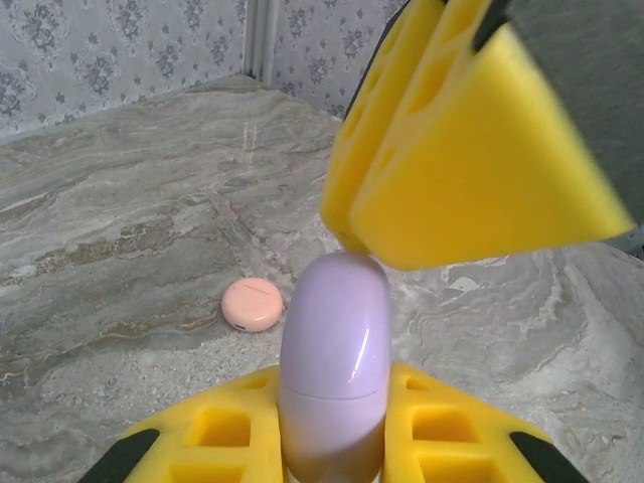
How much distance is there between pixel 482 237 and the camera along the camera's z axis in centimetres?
6.4

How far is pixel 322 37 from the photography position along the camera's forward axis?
692mm

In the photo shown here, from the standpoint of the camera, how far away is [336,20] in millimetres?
664

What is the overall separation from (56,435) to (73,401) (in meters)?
0.021

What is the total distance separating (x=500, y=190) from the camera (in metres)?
0.059

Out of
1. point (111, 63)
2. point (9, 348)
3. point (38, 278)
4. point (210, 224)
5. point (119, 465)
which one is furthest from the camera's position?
point (111, 63)

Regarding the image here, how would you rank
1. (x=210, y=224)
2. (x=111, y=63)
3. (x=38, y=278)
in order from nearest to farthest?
(x=38, y=278)
(x=210, y=224)
(x=111, y=63)

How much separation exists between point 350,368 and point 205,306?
0.946 ft

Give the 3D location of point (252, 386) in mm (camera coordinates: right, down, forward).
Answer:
(-15, 29, 78)

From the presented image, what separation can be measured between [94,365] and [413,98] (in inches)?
11.63

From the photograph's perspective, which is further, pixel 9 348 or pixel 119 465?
pixel 9 348

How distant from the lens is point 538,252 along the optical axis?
48.7 cm

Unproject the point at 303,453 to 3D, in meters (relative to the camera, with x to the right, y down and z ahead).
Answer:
(-0.004, 0.035, 0.066)

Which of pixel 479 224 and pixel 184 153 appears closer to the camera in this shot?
pixel 479 224

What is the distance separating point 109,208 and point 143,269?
94 mm

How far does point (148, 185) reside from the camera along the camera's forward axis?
43.3cm

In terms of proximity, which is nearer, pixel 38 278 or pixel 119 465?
pixel 119 465

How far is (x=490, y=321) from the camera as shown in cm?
38.2

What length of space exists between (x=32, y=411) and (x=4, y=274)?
129 mm

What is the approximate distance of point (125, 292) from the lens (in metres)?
0.325

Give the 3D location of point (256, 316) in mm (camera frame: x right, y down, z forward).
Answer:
(-56, 58, 311)

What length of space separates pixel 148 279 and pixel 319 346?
1.031 ft

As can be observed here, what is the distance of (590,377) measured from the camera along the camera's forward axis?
0.354 meters
